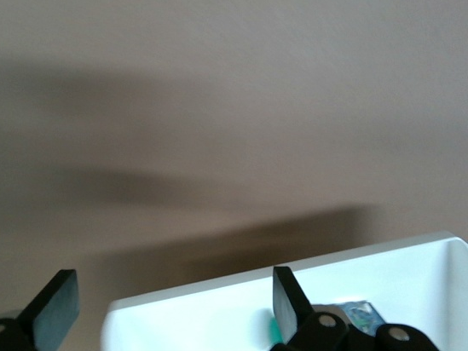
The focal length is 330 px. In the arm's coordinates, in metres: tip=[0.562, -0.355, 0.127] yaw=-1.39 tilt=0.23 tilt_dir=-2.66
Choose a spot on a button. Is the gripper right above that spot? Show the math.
Button: at (357, 313)
Going straight down, the gripper lands at: (175, 177)
Error right in the picture ≈ 0.135 m
Error up in the picture ≈ -0.089 m
Picture right, in the arm's axes = (cos(yaw), sin(yaw)) = (cos(-1.39), sin(-1.39)) = (0.180, -0.984)
Picture up, in the arm's axes = (-sin(yaw), cos(yaw)) = (0.984, 0.180)
Move = error right × picture right + error up × picture up = 0.135 × (0.180, -0.984) + (-0.089) × (0.984, 0.180) = (-0.063, -0.149) m
Target = tip + move = (0.562, -0.355) + (-0.063, -0.149) = (0.499, -0.504) m
Distance to move = √((-0.063)² + (-0.149)²) = 0.162 m
Lined up (within 0.02 m)? 0.162 ≥ 0.02, so no
